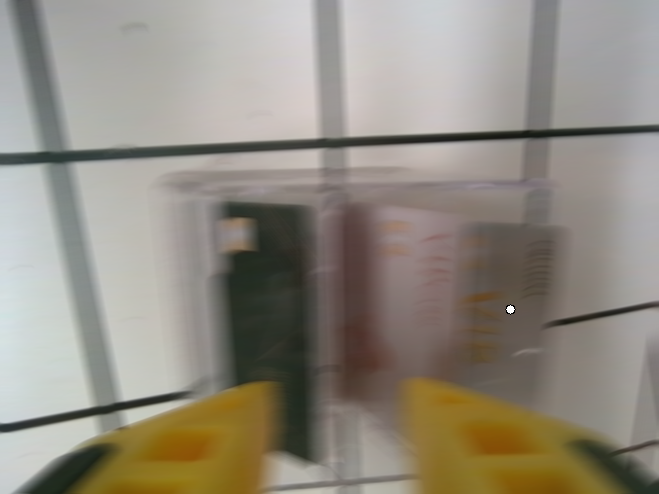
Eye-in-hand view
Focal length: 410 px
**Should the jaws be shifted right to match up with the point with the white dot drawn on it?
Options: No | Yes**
Yes

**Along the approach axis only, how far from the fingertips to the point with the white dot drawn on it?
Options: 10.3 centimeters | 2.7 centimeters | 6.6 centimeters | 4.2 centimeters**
4.2 centimeters

